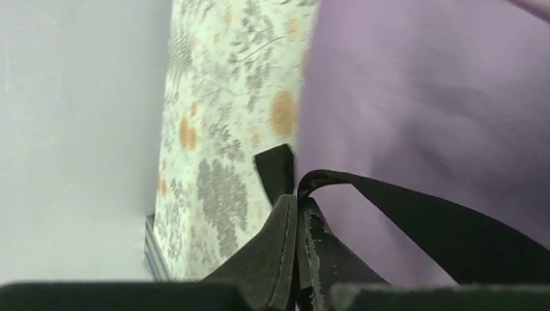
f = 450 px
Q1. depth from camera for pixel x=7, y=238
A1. Pixel x=7, y=238 sits about 29.2 inches away.

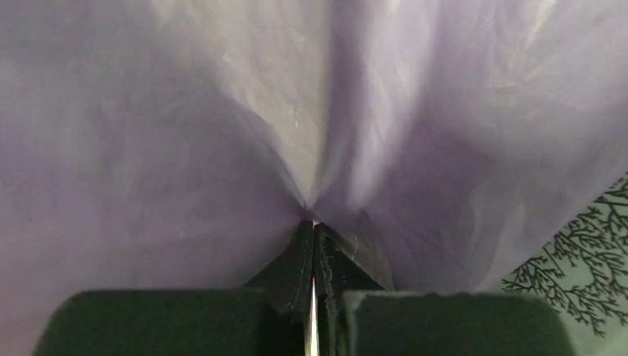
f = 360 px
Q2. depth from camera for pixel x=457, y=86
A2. Pixel x=457, y=86 sits about 3.4 inches away.

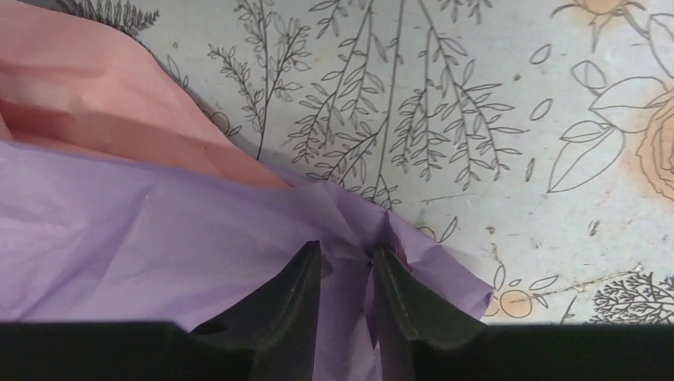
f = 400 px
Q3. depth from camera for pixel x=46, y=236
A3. Pixel x=46, y=236 sits about 7.0 inches away.

